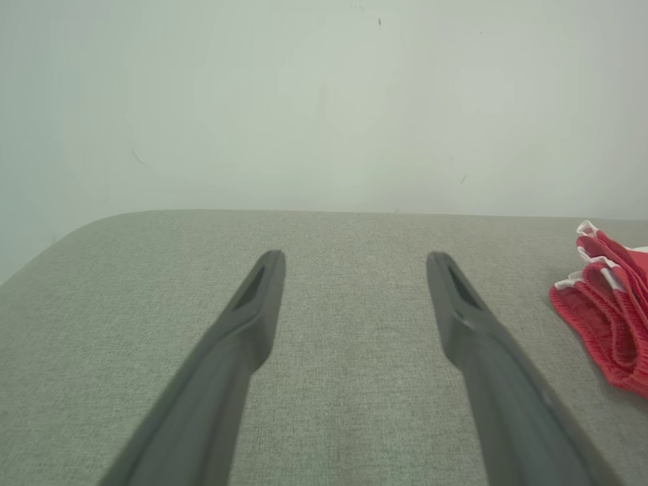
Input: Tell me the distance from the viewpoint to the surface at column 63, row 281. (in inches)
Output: ~13.2 inches
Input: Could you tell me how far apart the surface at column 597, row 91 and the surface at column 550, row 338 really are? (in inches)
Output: ~22.0 inches
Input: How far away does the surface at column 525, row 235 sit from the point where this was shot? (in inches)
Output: ~16.4 inches
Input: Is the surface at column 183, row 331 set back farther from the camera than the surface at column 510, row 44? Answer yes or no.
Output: no
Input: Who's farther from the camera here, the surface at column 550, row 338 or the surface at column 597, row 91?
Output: the surface at column 597, row 91
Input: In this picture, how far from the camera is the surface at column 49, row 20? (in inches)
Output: ~20.7 inches
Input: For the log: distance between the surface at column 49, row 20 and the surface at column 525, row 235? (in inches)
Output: ~29.3 inches
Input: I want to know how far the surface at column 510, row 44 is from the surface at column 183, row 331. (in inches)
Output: ~24.8 inches
